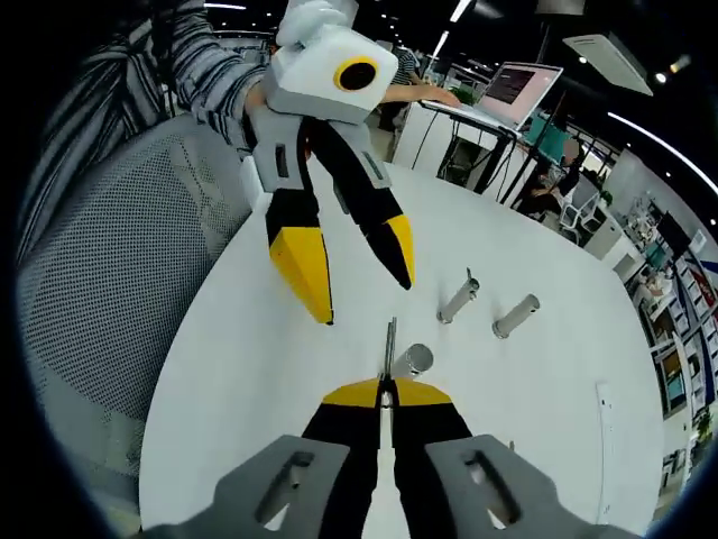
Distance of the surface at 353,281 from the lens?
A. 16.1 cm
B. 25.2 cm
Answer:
B. 25.2 cm
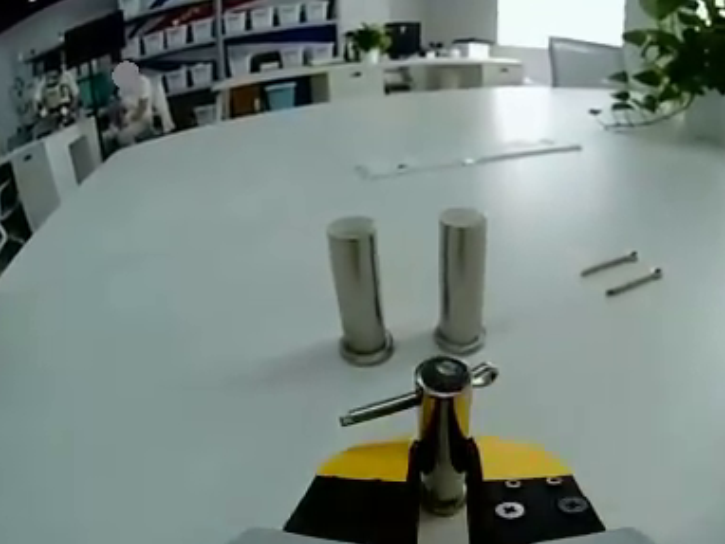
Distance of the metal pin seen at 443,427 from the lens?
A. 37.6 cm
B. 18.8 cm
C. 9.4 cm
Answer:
C. 9.4 cm
